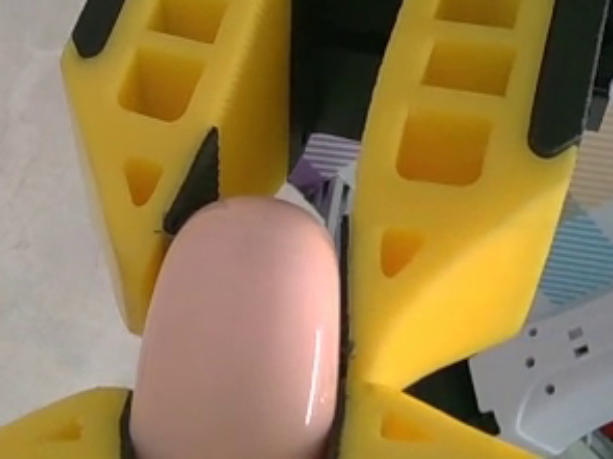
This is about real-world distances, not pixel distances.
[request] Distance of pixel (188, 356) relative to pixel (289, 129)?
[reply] 7.8 centimeters
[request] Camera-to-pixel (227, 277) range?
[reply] 7.8 centimeters
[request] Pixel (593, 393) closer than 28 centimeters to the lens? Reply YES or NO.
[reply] NO
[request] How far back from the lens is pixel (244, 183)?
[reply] 12.1 centimeters
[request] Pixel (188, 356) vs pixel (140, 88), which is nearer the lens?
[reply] pixel (188, 356)
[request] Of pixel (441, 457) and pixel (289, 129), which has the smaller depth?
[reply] pixel (441, 457)
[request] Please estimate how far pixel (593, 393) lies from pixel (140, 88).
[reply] 42.5 centimeters
